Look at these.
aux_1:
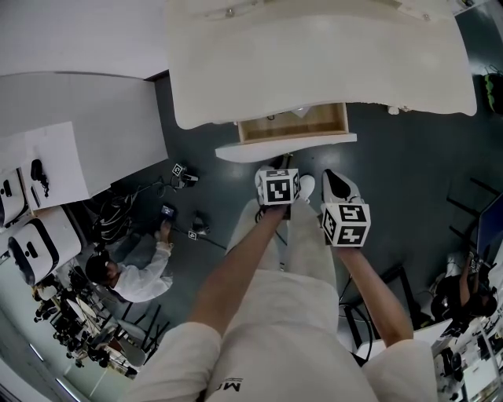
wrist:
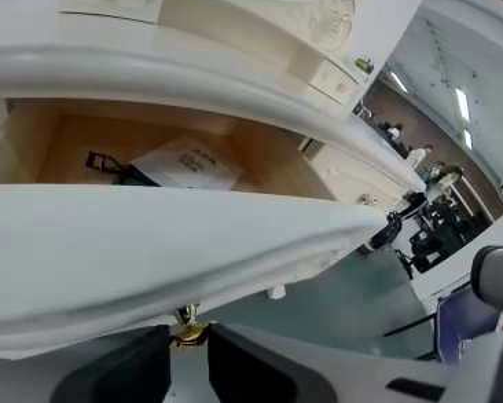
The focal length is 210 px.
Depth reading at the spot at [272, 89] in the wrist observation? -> 0.170m
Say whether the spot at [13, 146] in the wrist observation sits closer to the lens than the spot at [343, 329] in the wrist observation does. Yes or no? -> Yes
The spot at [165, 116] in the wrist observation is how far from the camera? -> 0.276m
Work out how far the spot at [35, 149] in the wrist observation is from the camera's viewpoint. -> 0.124m
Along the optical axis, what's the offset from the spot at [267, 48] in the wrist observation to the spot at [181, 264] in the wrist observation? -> -0.421m
